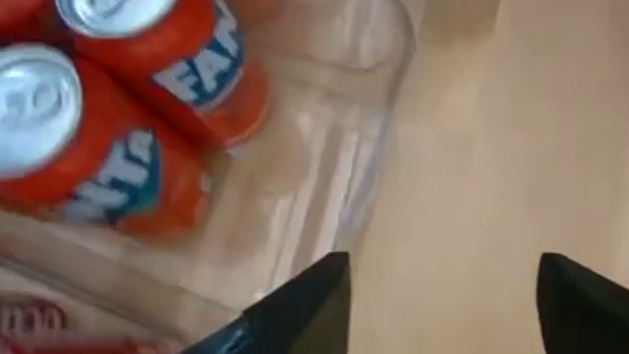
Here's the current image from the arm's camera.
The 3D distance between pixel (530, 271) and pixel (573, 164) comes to 7.0 cm.
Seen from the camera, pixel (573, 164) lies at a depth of 28.7 cm.
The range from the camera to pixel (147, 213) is 26.4 cm.
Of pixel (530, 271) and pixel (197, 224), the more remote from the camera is pixel (197, 224).
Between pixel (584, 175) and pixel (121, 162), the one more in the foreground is pixel (121, 162).
